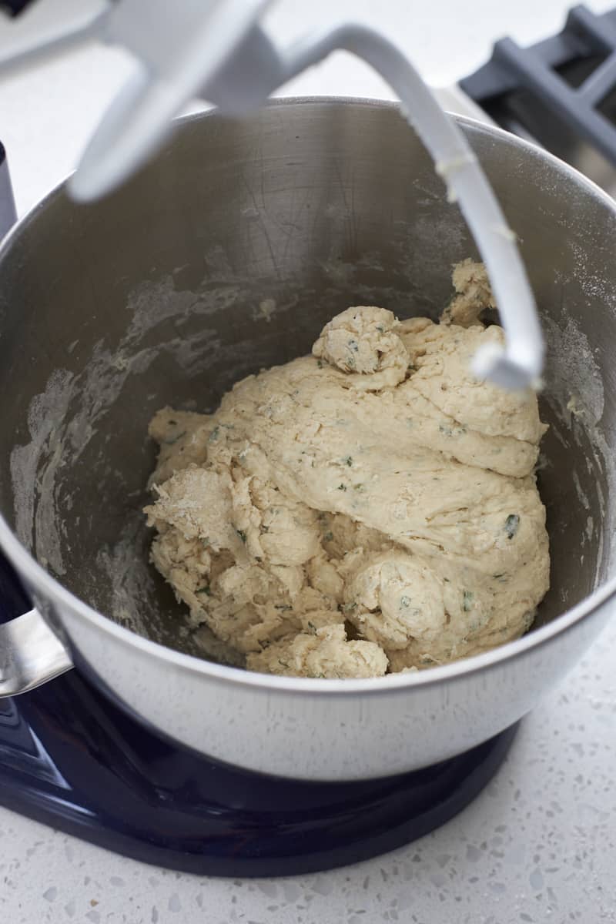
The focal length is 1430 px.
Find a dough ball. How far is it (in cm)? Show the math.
Position in the image: (365, 347)
Edges: (326, 324), (406, 373)
Span in pixels = √((406 − 326)² + (373 − 324)²) = 94 px
Actual span ≈ 3.7 cm
Distance from the camera = focal length × actual span / span in pixels = 1430 × 3.7 / 94 = 56.3 cm
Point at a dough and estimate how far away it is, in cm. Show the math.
Position in the image: (359, 500)
Edges: (175, 590), (537, 416)
Span in pixels = √((537 − 175)² + (590 − 416)²) = 402 px
Actual span ≈ 15.7 cm
Distance from the camera = focal length × actual span / span in pixels = 1430 × 15.7 / 402 = 55.8 cm
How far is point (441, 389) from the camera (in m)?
0.555
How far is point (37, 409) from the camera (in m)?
0.532
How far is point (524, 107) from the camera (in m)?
0.702
